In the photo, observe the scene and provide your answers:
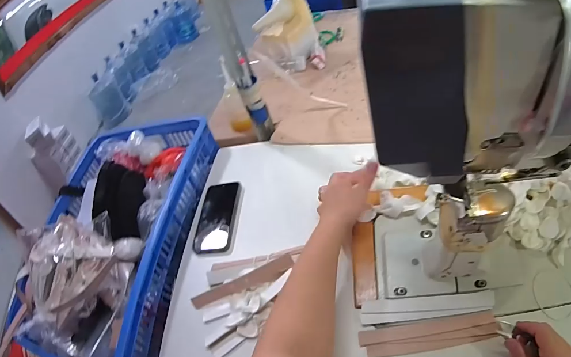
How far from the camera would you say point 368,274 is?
48.8 centimetres

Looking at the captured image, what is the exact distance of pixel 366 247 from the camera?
0.512 m

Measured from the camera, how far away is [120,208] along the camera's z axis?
0.688 meters

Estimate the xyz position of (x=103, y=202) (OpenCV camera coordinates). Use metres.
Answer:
(-0.392, 0.044, 0.678)

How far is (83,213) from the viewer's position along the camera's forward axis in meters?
0.810

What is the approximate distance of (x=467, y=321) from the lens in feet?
1.294

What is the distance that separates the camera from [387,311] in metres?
0.442

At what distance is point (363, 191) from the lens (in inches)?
19.19

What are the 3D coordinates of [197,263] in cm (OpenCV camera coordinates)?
(-15.7, 14.3, 59.4)

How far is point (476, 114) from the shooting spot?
6.71 inches

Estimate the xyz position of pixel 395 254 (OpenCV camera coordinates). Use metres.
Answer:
(0.156, 0.109, 0.480)

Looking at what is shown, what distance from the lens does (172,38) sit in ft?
11.177
